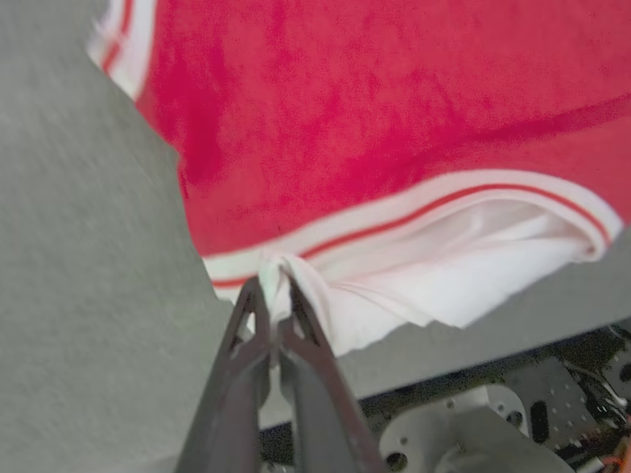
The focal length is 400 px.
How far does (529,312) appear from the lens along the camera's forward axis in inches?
8.78

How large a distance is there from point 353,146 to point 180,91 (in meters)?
0.066

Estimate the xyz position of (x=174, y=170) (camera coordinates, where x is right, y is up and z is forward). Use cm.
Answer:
(-5.5, 2.6, 14.9)

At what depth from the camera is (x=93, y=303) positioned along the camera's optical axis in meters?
0.160

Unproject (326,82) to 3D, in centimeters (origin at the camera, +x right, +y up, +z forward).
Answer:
(0.4, 5.6, 14.3)

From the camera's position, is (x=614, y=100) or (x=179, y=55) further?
(x=614, y=100)

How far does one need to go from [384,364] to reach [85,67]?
0.188 meters

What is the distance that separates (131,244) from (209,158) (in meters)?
0.052

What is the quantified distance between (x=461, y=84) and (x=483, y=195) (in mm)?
44

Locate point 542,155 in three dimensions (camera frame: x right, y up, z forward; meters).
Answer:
(0.093, 0.033, 0.169)

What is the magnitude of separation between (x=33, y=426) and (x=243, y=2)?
203mm

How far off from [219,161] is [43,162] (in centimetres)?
6.8

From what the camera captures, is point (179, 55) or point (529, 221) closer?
point (179, 55)

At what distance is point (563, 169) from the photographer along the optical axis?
172mm

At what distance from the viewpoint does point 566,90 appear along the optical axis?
0.168 meters

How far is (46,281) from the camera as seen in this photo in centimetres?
15.3

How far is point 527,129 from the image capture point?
167 mm

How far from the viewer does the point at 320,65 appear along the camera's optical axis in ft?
0.463

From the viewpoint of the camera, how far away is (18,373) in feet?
0.530

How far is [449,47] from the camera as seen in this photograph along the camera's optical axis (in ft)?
0.495
